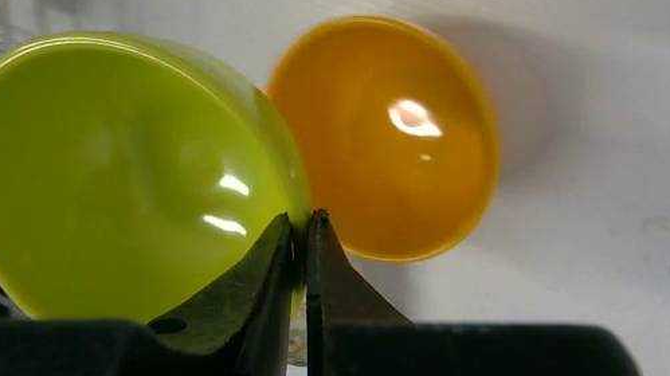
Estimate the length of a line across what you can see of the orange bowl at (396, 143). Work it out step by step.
Actual span ≈ 10.5 cm
Edge pixels: (346, 18), (445, 250)
Span in the image = √((445 − 346)² + (250 − 18)²) = 252 px
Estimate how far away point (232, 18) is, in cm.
31.1
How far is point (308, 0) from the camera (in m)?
0.281
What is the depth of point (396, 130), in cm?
26.1
